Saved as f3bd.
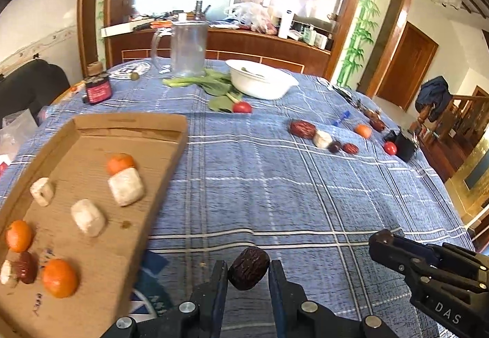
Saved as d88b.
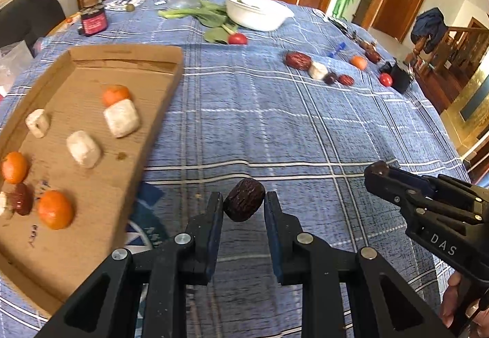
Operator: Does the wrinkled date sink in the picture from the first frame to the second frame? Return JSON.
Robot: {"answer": "no"}
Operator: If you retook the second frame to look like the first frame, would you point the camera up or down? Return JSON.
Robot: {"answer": "up"}
